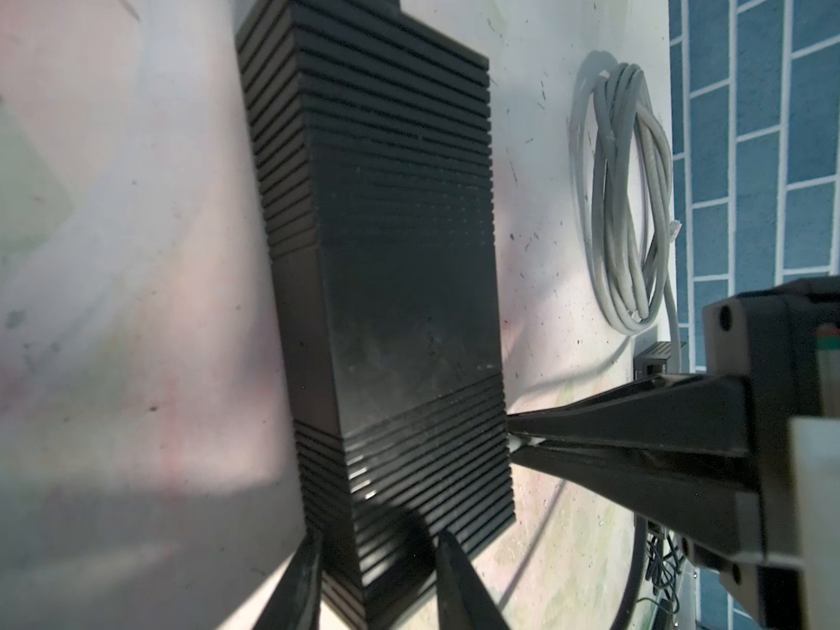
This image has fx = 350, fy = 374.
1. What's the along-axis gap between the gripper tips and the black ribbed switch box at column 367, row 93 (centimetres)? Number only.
4.0
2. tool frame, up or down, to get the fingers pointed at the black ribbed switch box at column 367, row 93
up
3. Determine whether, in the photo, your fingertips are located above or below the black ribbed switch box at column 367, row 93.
below
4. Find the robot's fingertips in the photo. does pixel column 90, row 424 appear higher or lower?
higher
